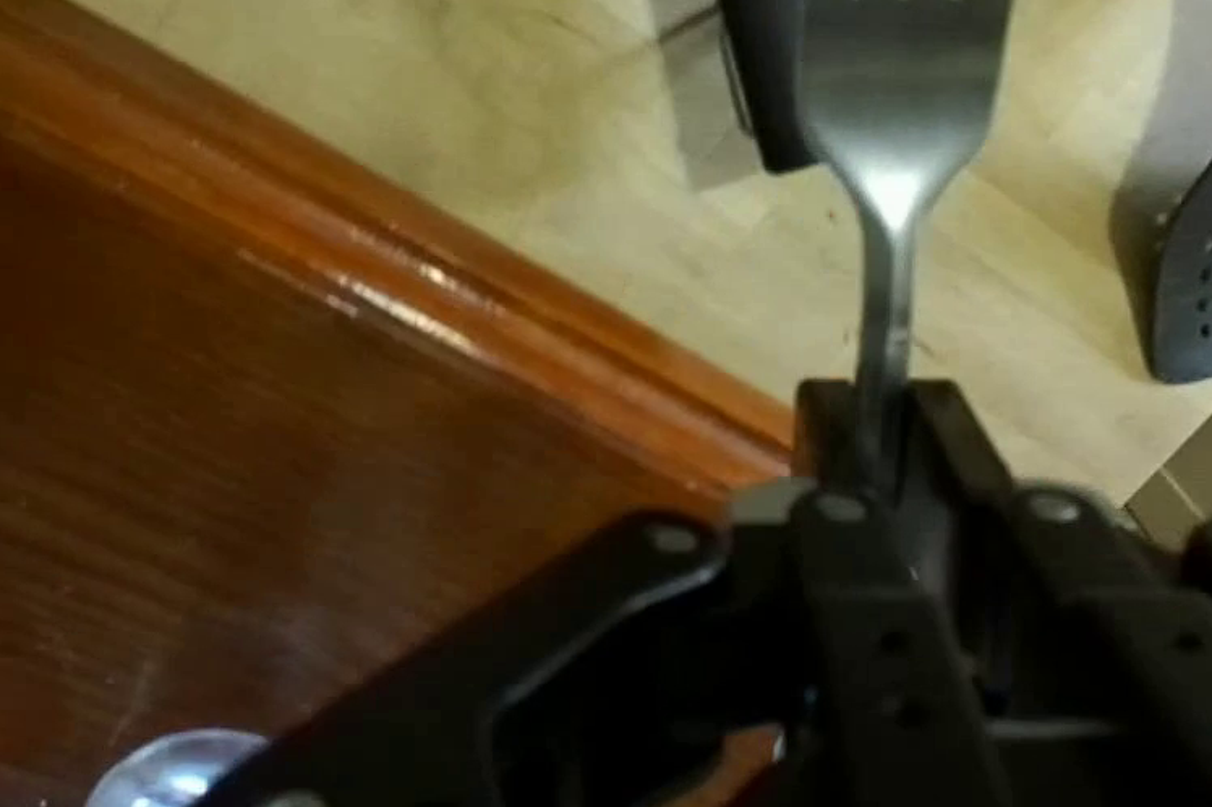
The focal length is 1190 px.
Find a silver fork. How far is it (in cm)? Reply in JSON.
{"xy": [896, 47], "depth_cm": 15.5}
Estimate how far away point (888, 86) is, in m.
0.156
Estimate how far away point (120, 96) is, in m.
0.223
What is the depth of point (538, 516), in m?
0.266
